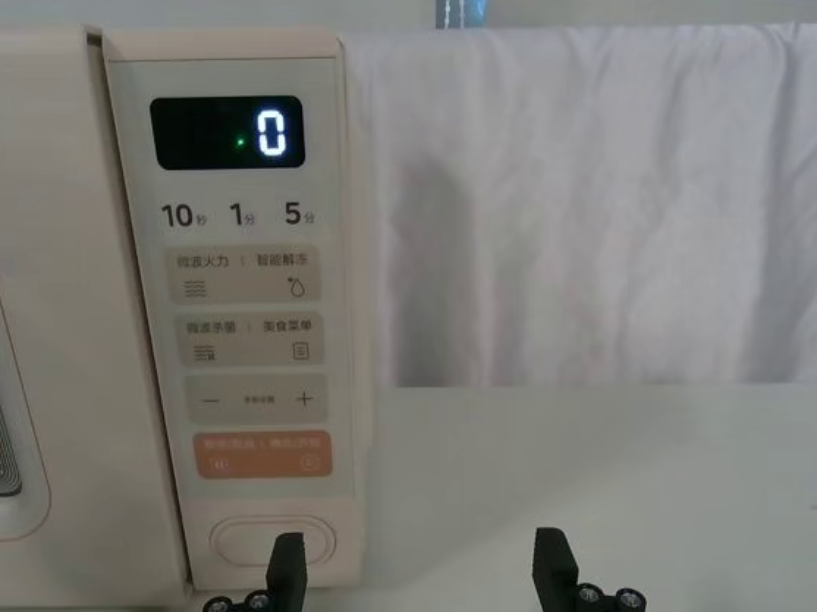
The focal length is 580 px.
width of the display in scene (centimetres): 2.3
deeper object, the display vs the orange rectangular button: orange rectangular button
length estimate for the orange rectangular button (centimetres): 5.8
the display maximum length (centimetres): 5.2
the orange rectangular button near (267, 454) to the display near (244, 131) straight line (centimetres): 13.1
